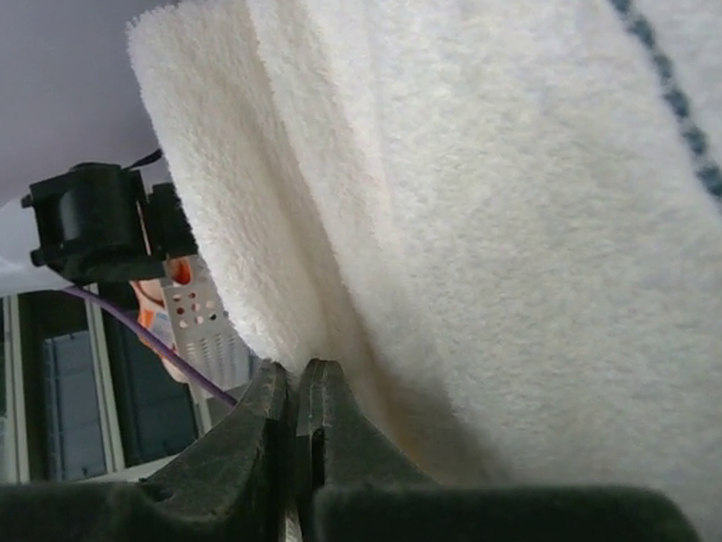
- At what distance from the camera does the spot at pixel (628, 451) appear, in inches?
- approximately 3.1in
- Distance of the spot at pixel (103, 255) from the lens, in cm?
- approximately 45.9cm
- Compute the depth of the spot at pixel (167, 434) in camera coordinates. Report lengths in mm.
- approximately 2147mm
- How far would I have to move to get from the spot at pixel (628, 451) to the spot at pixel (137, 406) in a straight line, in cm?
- approximately 231.5cm
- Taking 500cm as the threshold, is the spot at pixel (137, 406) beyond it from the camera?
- no
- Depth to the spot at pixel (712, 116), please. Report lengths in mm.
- approximately 63mm
